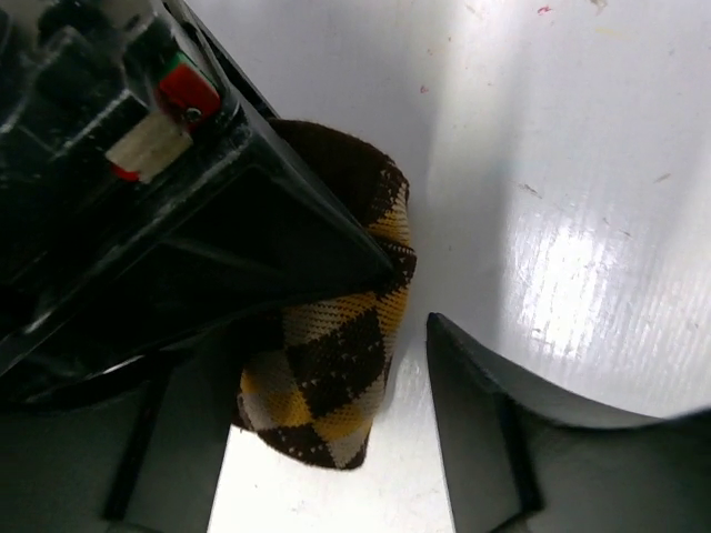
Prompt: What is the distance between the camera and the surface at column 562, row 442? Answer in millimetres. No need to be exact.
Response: about 54 millimeters

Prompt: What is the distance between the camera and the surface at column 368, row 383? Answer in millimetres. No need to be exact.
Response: about 137 millimeters

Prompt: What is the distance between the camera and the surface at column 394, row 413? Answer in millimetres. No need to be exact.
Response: about 175 millimeters

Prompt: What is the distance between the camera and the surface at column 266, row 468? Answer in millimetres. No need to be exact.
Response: about 197 millimeters

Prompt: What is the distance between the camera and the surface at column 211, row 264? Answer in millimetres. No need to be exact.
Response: about 97 millimeters

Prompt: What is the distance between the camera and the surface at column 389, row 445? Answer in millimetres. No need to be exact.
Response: about 179 millimeters

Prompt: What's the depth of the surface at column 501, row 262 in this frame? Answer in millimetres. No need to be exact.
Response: about 153 millimeters

